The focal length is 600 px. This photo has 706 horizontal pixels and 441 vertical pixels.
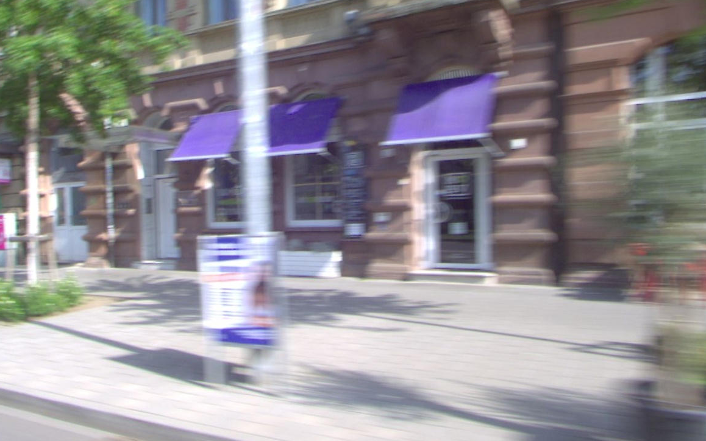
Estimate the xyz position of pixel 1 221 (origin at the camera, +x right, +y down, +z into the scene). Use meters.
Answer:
(-9.94, 0.01, 15.96)

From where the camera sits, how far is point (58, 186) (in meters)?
15.9

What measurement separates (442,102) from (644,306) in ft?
14.5

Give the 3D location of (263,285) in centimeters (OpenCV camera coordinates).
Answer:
(-72, 50, 471)

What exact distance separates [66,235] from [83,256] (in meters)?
0.87

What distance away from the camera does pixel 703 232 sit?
3195 mm

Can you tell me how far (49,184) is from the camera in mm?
15898

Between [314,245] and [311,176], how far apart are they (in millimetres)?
2468

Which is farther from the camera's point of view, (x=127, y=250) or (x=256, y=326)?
(x=127, y=250)

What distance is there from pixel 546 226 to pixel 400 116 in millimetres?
3064

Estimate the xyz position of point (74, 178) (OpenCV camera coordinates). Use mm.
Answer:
(-7559, -1105, 15558)

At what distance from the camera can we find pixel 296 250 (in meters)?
12.5

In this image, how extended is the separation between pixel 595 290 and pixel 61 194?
44.8 ft

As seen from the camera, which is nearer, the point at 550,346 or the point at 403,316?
the point at 550,346

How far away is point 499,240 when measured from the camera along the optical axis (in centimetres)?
1061

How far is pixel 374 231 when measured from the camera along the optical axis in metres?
11.7

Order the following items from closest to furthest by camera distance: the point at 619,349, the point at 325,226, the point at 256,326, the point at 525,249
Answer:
the point at 256,326, the point at 619,349, the point at 525,249, the point at 325,226

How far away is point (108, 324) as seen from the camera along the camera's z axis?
7619mm

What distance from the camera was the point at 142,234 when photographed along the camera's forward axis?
1497 centimetres

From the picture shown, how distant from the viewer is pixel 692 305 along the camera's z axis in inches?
137

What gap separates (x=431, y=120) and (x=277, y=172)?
3.93 meters

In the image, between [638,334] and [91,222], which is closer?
[638,334]

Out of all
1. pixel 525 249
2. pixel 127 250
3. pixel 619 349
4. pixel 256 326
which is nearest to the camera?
pixel 256 326
